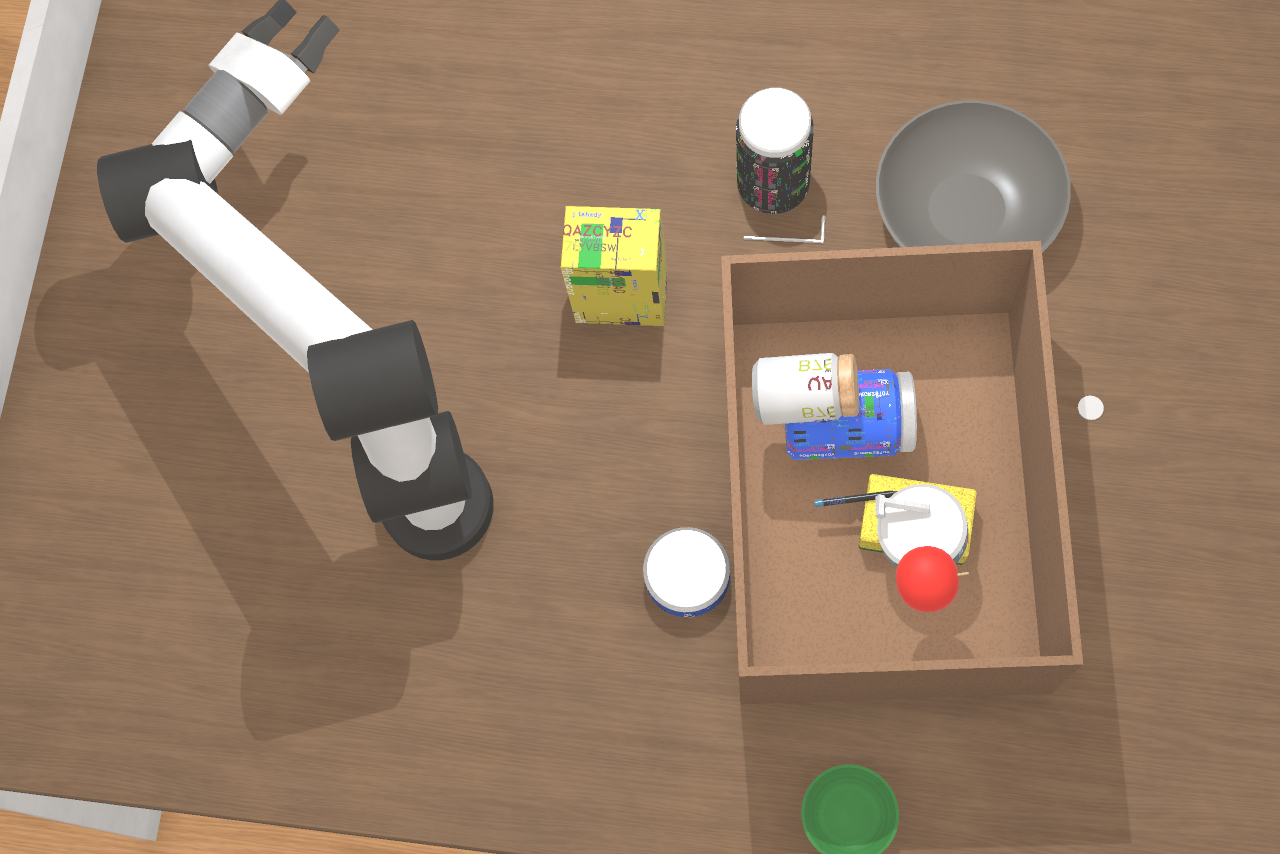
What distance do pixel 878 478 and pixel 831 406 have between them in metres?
0.122

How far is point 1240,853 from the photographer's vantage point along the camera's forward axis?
5.396 feet

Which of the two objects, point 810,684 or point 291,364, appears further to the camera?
point 291,364

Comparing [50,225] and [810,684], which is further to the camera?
[50,225]

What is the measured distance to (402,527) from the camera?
175.2cm

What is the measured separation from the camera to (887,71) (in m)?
1.905

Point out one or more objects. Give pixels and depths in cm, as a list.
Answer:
- jar [805, 388]: 164.4 cm
- coin [1090, 407]: 177.8 cm

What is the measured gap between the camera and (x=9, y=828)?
247.1cm

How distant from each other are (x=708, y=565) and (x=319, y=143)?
0.641 meters

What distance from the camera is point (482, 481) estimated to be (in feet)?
5.776

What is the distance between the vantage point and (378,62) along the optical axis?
1.947 meters

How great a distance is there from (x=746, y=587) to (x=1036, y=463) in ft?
1.005

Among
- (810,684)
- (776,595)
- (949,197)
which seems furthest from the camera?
(949,197)

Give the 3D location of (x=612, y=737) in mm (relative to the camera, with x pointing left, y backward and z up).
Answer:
(27, -1712, -302)

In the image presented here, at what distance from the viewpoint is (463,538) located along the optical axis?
1.744 meters

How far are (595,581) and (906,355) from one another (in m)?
0.393

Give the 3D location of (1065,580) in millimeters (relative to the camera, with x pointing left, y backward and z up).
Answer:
(-376, -1559, -136)

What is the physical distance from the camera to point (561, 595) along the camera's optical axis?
1757 mm
